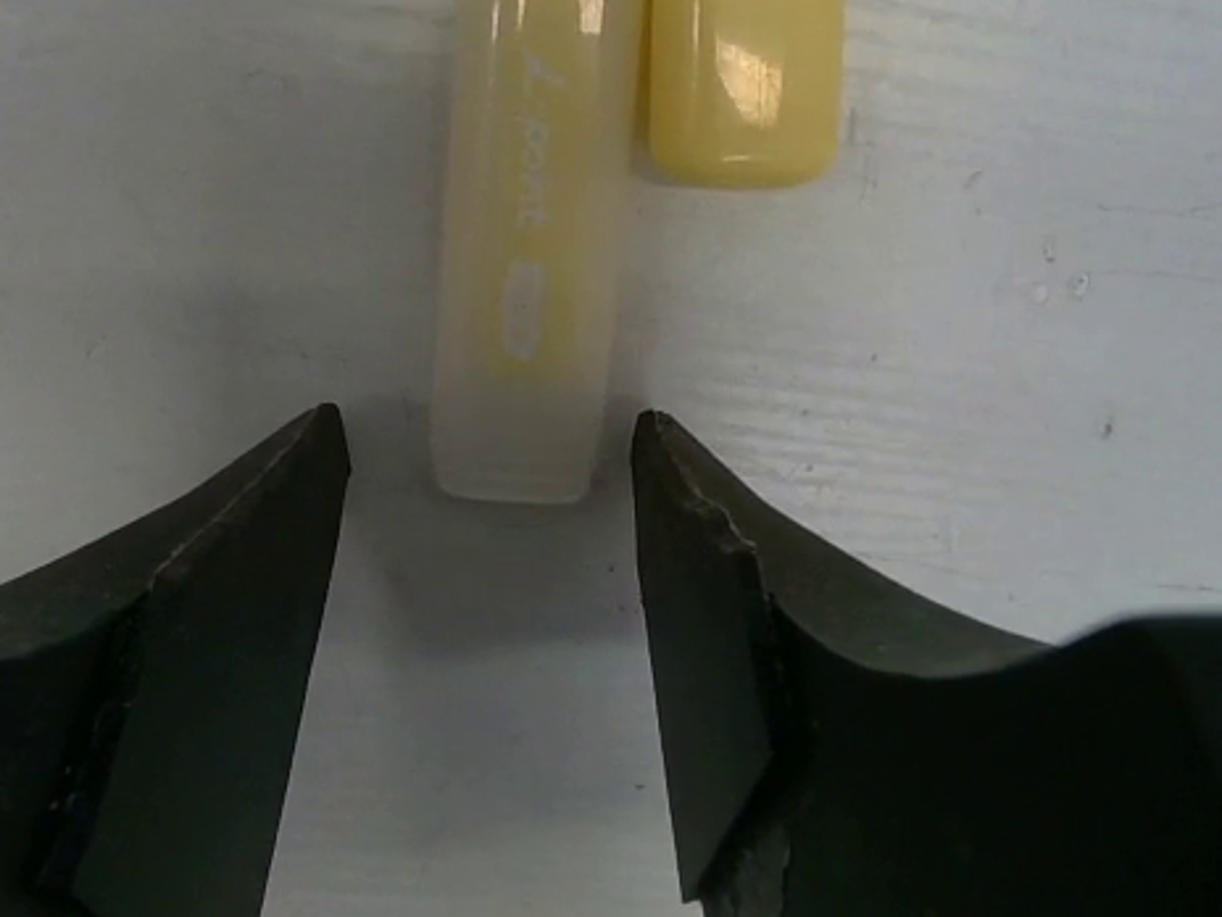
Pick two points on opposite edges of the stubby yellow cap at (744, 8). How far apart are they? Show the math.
True span ≈ 2.2 cm
Opposite edges: (653, 6), (840, 12)
Apparent span = √((840 − 653)² + (12 − 6)²) = 187 px
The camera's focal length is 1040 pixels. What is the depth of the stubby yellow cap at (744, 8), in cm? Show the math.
Distance = focal length × true span ÷ apparent span = 1040 × 2.2 ÷ 187 = 12.2 cm
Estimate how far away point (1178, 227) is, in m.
0.146
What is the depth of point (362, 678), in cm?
15.8
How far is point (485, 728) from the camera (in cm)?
16.1
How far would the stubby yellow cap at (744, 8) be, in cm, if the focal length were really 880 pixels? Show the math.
Distance = focal length × true span ÷ apparent span = 880 × 2.2 ÷ 187 = 10.4 cm
